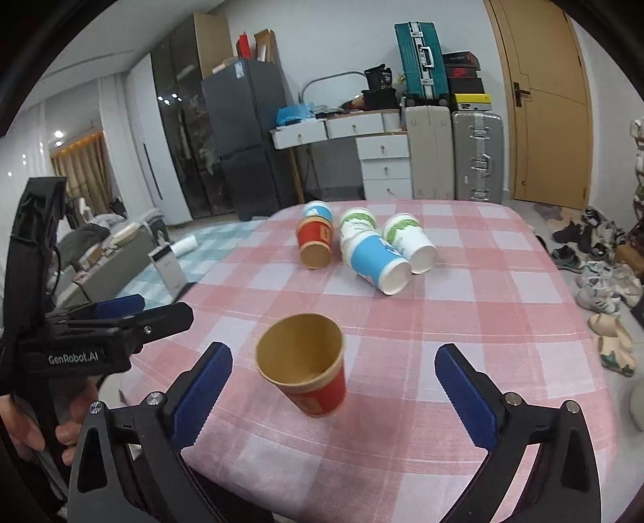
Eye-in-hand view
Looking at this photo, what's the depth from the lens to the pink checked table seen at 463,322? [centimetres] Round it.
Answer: 27
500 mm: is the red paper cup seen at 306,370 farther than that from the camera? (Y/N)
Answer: N
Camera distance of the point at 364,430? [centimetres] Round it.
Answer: 19
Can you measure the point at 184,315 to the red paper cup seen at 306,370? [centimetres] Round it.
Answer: 13
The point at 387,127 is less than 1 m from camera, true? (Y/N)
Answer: N
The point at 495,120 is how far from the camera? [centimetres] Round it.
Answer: 106
